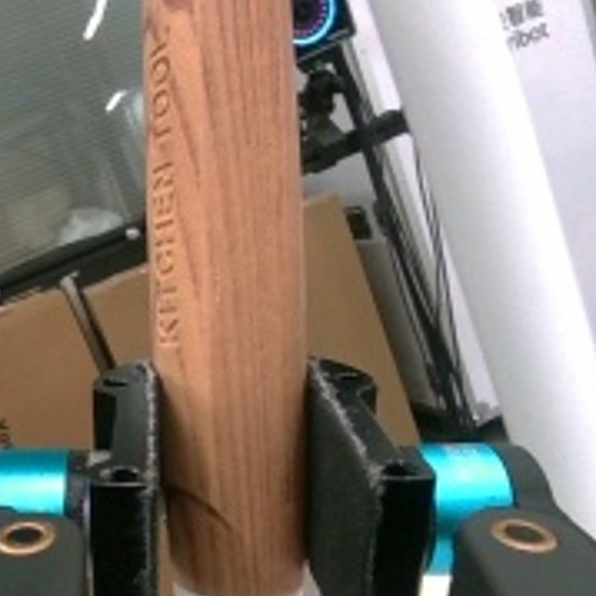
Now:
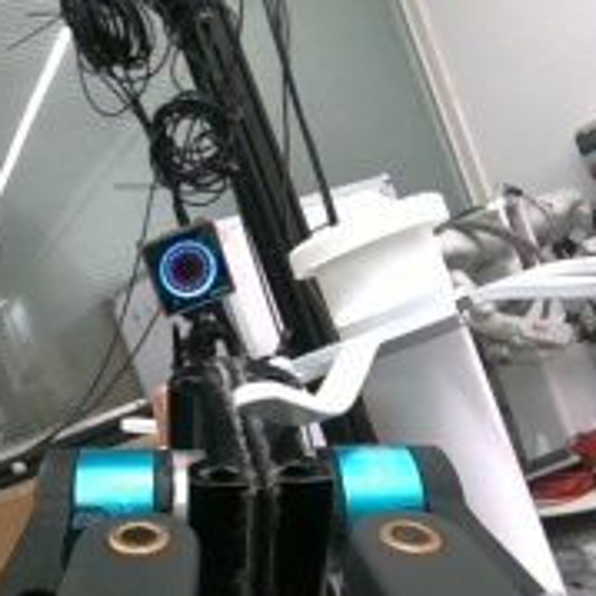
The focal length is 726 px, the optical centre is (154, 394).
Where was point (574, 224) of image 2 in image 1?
out of view
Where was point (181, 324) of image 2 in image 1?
[297, 79]
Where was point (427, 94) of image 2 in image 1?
out of view
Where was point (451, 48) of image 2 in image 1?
out of view
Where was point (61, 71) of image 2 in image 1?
out of view
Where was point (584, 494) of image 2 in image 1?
out of view
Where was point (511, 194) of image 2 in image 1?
out of view
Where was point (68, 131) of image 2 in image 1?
out of view
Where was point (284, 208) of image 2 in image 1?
out of view
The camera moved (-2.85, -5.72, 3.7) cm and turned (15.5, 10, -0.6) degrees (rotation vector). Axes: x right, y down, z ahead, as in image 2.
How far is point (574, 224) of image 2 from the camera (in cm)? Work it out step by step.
Match in image 1: out of view, so can't triangulate
Estimated depth ≈ 297.9 cm
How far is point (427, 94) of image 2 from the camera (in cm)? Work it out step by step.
Match in image 1: out of view, so can't triangulate
Estimated depth ≈ 352.2 cm
